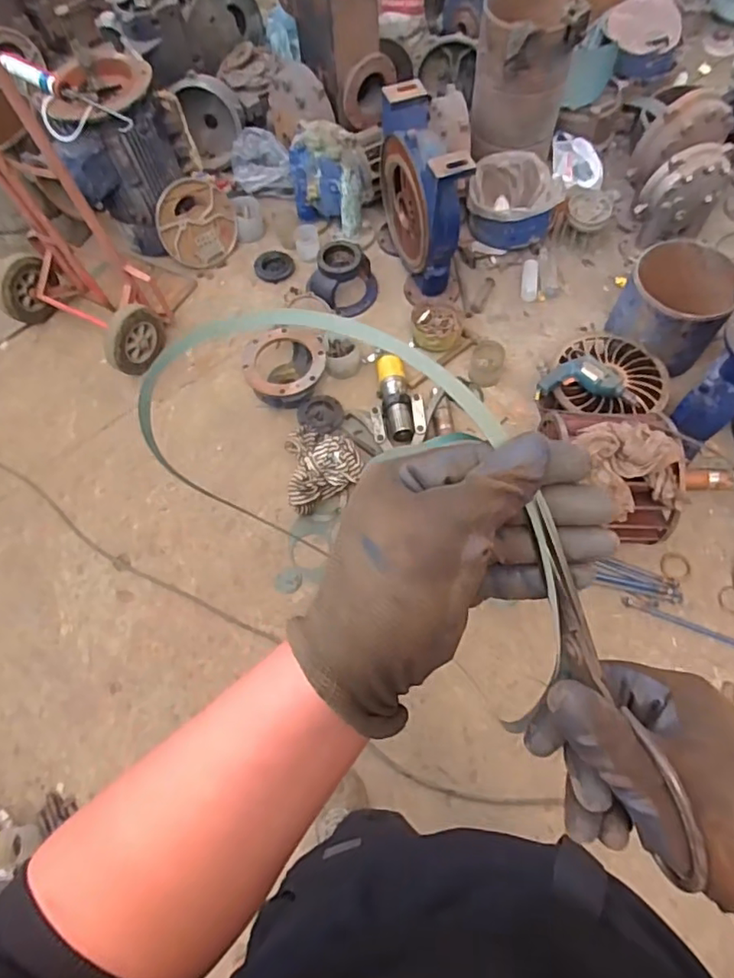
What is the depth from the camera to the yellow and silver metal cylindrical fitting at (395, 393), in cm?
172.9
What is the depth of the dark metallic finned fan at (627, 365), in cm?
164.0
